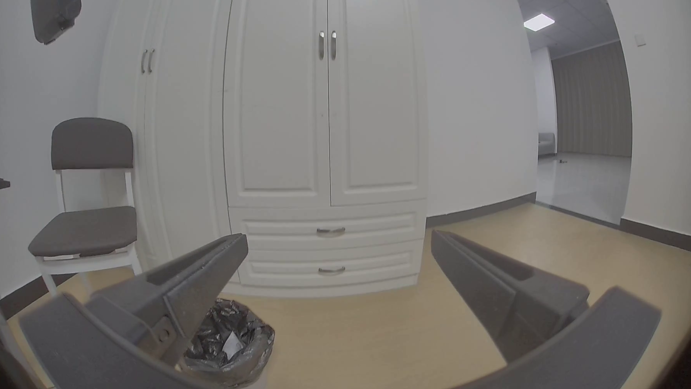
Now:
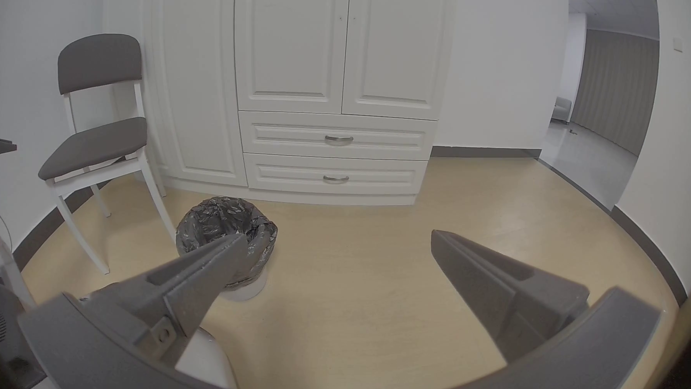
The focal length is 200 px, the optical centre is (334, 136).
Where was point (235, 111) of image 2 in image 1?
[224, 208]
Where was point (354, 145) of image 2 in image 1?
[347, 235]
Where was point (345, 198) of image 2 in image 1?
[344, 288]
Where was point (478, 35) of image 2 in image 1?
[452, 103]
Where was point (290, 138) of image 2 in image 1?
[282, 233]
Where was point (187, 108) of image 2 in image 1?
[176, 201]
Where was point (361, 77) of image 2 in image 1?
[347, 169]
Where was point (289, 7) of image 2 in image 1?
[274, 107]
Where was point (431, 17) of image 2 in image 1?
[405, 103]
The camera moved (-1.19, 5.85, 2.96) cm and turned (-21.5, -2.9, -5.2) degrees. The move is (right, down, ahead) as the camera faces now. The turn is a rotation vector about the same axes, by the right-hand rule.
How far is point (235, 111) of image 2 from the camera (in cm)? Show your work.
Same point in image 1: (224, 208)
Lens distortion: too large to triangulate
Depth ≈ 72.6 cm
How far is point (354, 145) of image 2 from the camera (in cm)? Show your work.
Same point in image 1: (347, 235)
Lens distortion: small
With the camera's turn undone = (347, 235) rotated by (21.5, 2.9, 5.2) degrees = (351, 154)
Parallax in y = 154 − 145 = 9 px, too small to triangulate
Depth ≈ 78.6 cm
